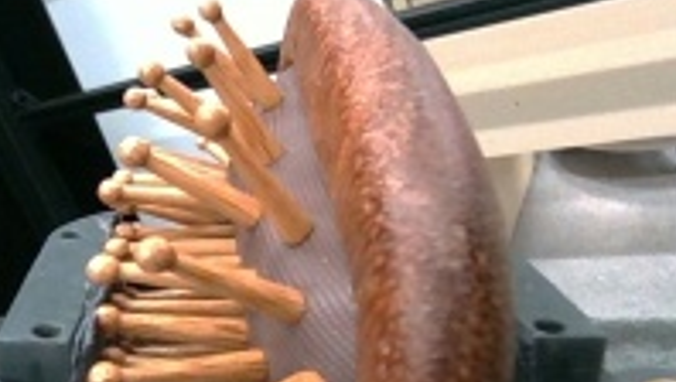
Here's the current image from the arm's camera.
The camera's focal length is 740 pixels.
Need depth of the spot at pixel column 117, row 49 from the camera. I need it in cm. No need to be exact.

156

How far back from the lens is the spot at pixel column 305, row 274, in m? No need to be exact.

0.08

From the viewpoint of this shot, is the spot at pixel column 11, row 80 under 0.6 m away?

no

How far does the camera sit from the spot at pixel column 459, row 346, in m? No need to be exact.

0.06

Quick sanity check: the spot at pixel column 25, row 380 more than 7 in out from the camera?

no

